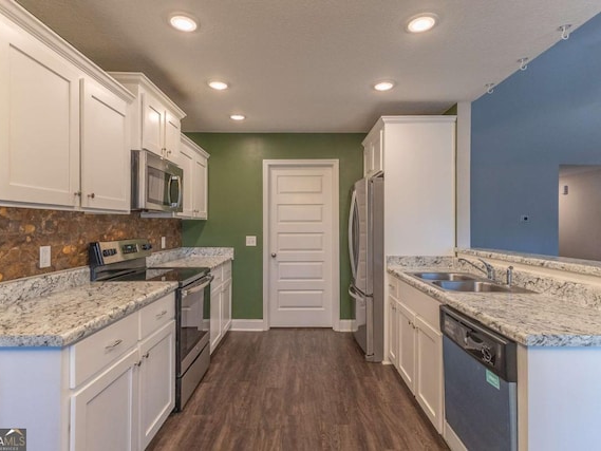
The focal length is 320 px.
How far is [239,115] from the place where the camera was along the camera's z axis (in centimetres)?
336

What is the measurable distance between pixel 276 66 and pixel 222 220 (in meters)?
2.20

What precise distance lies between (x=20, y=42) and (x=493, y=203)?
4.85m

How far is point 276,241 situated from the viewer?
13.5 feet

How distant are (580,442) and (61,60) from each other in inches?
107

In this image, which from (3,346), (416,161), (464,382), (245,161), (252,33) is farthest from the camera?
(245,161)

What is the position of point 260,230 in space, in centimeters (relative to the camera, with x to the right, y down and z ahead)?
(-51, 7, 402)

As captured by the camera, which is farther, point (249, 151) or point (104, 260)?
point (249, 151)

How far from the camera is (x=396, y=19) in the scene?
1.77 meters

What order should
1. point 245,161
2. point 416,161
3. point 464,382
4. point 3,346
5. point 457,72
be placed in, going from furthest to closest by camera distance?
point 245,161 > point 416,161 > point 457,72 > point 464,382 > point 3,346

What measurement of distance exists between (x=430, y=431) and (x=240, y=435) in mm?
1213

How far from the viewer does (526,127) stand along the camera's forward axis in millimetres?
4351

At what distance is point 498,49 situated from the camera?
209 cm

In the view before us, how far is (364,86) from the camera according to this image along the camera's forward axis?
263cm

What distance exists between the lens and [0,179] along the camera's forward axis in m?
1.19

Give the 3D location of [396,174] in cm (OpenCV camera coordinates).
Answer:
(91, -48, 302)

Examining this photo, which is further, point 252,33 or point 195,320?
point 195,320

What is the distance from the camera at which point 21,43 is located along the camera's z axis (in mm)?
1282

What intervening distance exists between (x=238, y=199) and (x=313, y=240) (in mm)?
1093

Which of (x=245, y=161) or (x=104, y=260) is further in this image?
(x=245, y=161)

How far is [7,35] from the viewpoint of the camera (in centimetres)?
122

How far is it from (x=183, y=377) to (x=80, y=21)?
2312mm

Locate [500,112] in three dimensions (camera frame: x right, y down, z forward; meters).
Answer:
(2.62, -1.49, 4.22)
